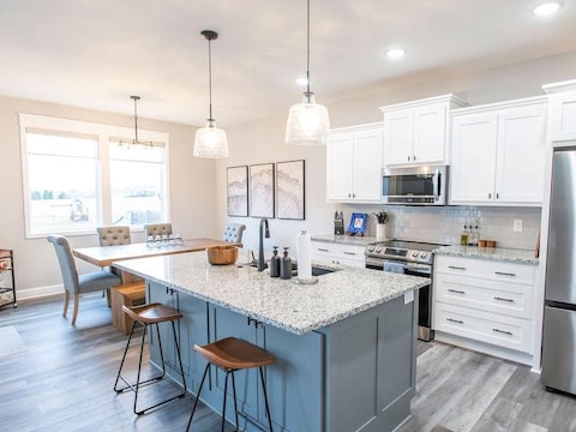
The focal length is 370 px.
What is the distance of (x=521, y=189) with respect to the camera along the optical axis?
10.4 feet

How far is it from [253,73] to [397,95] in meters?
1.74

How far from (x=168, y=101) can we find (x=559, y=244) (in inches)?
188

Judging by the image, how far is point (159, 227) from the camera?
19.1ft

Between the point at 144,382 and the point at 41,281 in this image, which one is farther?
the point at 41,281

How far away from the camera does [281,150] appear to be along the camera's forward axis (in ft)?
19.4

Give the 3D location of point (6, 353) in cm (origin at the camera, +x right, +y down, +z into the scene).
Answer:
(-256, 126, 349)

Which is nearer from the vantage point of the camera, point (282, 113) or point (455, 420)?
point (455, 420)

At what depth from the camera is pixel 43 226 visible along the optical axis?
5.47 metres

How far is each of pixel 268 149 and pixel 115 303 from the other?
3.28 m

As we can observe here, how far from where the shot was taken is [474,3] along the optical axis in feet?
7.96

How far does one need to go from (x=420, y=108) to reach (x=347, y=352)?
9.34 feet

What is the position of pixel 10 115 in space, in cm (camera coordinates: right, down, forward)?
(-364, -131, 510)

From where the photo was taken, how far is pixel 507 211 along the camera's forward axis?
3.54 metres

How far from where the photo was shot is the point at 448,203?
12.1ft

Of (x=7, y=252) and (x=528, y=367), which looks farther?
(x=7, y=252)

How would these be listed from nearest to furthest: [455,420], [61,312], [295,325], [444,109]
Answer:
[295,325] → [455,420] → [444,109] → [61,312]

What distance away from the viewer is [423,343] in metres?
3.54

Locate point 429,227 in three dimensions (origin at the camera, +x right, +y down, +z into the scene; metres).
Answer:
(1.62, 0.13, 4.14)

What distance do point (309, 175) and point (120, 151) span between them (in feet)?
10.1

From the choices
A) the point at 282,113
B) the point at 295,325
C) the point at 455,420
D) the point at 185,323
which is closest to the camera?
the point at 295,325

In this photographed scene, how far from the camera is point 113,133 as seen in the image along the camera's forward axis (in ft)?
19.6

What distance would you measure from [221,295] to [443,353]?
7.79 feet
